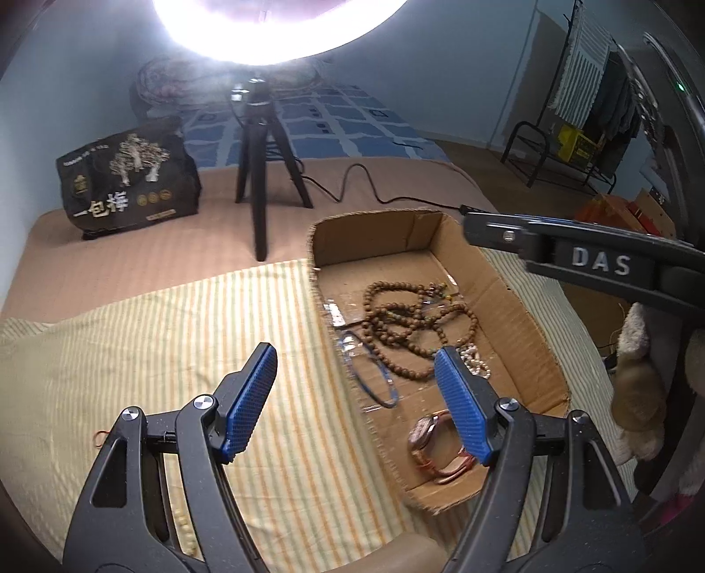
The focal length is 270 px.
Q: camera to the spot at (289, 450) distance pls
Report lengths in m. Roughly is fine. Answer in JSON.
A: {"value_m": 0.18}
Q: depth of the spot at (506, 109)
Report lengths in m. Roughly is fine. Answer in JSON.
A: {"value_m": 1.49}
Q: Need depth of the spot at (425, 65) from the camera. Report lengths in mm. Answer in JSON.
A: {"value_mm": 1207}
